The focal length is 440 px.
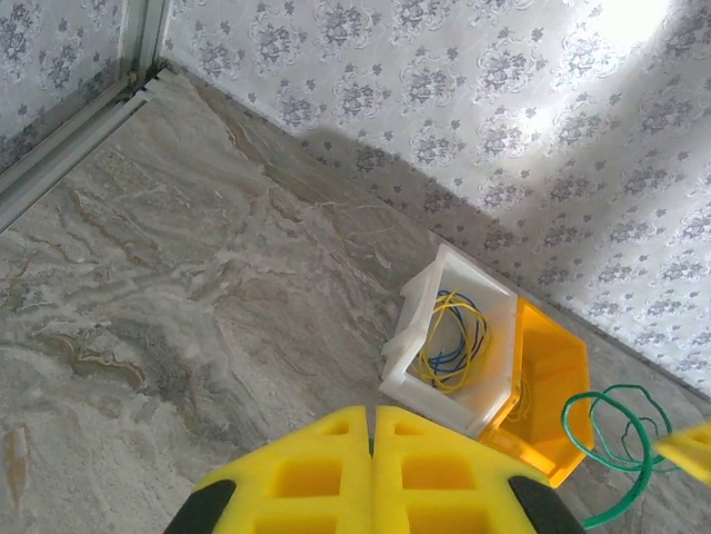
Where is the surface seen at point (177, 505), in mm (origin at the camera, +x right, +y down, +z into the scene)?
(-139, 180, 326)

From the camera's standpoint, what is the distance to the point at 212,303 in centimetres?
42.1

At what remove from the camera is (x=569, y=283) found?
69.8 cm

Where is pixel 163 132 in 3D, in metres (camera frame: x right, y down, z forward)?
(-0.223, -0.152, 0.490)

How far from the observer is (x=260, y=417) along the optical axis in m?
0.390

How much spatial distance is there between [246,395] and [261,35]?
40.5cm

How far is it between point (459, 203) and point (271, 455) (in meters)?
0.591

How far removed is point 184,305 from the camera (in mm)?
406

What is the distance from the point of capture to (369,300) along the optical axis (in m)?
0.521

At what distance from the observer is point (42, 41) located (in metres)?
0.385

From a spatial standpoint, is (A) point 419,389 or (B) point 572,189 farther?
(B) point 572,189

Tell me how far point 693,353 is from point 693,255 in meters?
0.256

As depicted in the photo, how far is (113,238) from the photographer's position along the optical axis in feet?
1.320

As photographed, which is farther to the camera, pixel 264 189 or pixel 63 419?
pixel 264 189

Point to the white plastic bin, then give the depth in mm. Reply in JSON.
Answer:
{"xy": [413, 323], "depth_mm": 458}

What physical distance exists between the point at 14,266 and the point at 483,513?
1.372ft

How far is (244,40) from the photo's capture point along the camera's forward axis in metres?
0.516

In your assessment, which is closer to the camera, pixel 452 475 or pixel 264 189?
pixel 452 475
